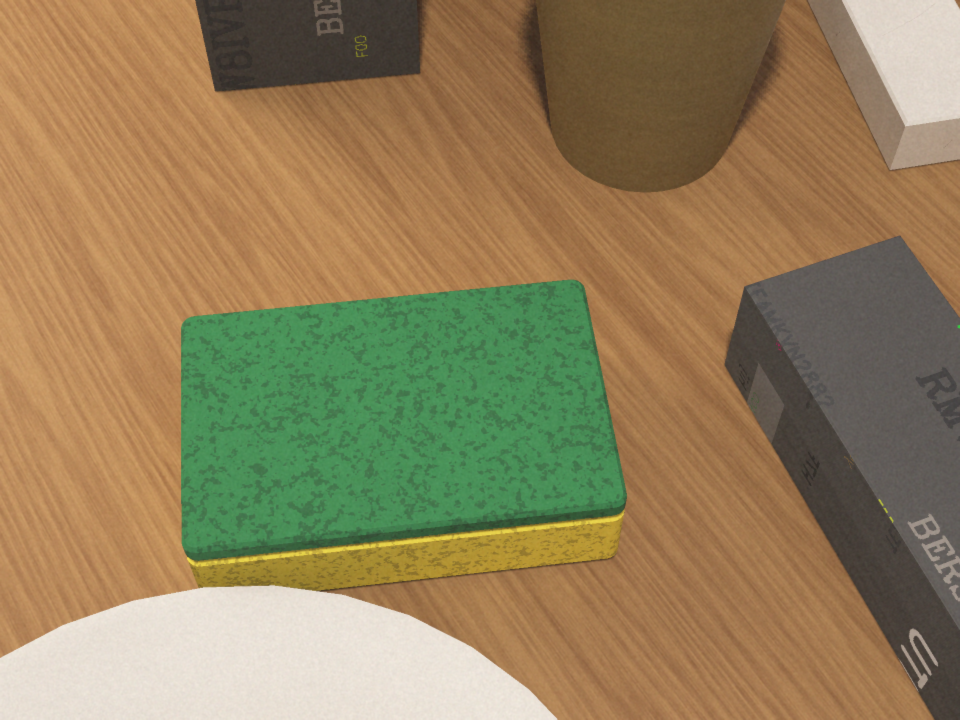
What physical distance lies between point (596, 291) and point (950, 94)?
0.407ft

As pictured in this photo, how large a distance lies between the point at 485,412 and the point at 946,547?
0.369ft

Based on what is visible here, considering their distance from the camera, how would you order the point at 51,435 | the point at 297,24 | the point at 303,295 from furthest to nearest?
1. the point at 297,24
2. the point at 303,295
3. the point at 51,435

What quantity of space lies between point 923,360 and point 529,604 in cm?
11.5

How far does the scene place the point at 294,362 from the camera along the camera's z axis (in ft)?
1.169

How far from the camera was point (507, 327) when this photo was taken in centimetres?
36.2

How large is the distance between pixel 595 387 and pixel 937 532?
88 millimetres

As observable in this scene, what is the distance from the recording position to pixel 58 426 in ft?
1.250

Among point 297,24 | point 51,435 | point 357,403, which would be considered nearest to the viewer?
point 357,403

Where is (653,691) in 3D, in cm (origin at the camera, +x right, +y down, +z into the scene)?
(4.2, 8.0, 33.9)

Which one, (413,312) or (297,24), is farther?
(297,24)

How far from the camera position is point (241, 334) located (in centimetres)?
36.1

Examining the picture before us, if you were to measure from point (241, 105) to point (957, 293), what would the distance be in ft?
0.746

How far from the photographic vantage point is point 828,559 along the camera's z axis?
35.8cm

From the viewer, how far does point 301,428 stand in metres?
0.345

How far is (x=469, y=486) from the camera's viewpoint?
0.336 metres

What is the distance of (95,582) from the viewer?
35.5 centimetres

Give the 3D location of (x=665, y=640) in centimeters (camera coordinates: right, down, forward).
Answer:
(4.6, 6.9, 34.6)

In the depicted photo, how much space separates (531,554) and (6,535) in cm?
13.6

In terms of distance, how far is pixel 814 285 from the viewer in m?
0.361

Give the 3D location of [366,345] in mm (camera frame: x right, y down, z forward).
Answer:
(-29, -4, 359)

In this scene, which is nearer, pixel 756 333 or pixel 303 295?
pixel 756 333

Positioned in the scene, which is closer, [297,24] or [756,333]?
[756,333]
